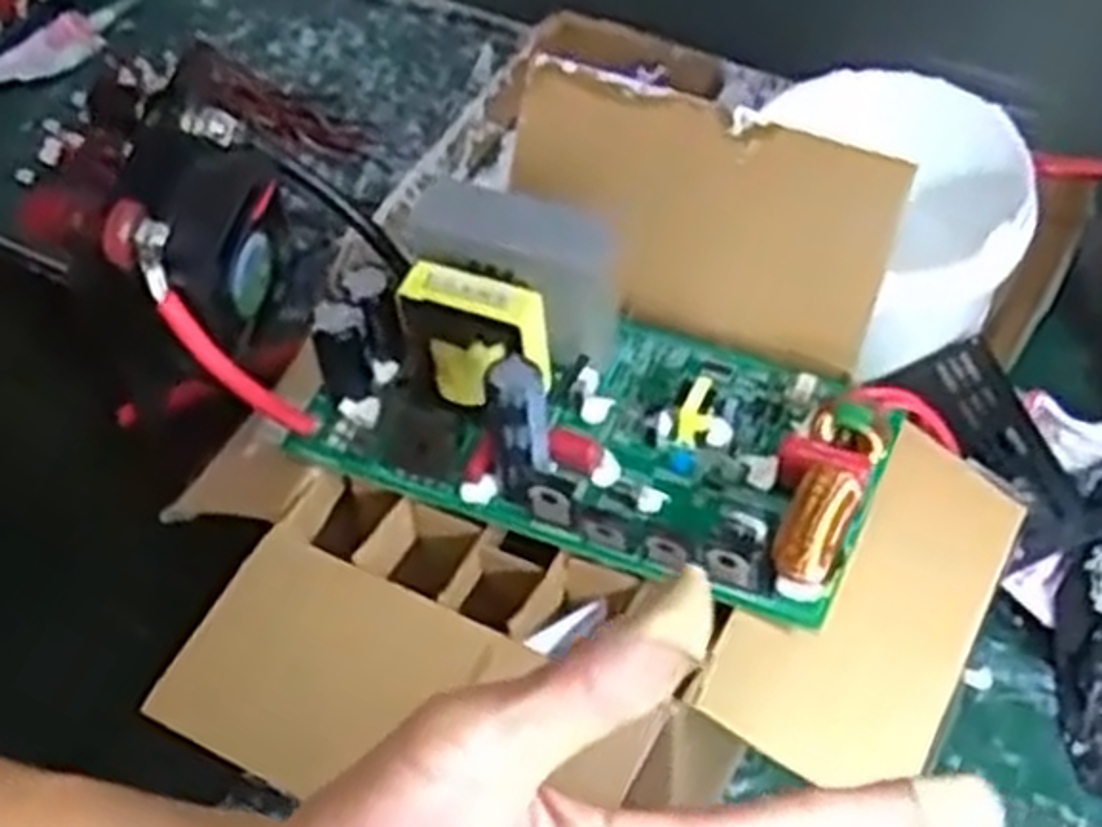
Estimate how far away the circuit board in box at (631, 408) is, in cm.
45.1
